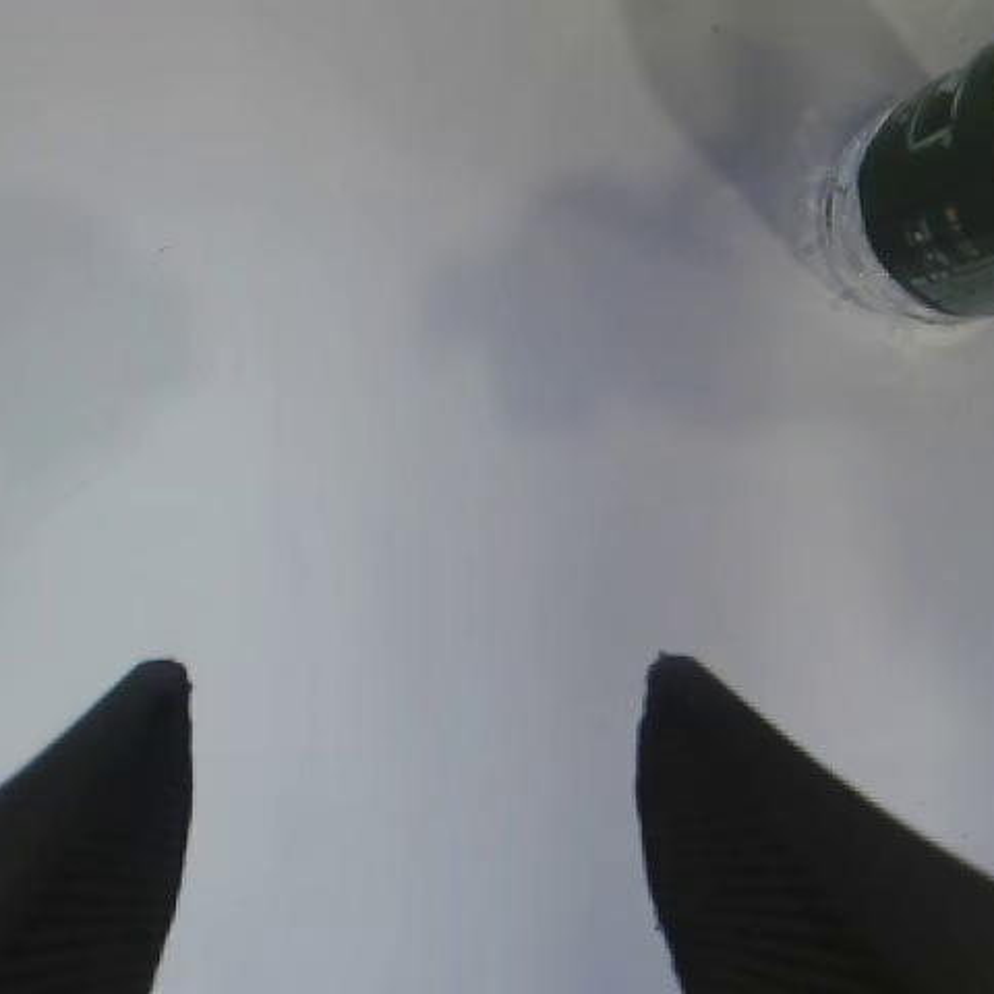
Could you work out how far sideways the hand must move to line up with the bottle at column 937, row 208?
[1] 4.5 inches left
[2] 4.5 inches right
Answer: [2]
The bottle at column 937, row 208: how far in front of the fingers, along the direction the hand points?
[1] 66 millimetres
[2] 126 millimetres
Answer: [2]
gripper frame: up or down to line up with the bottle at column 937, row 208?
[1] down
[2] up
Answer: [2]
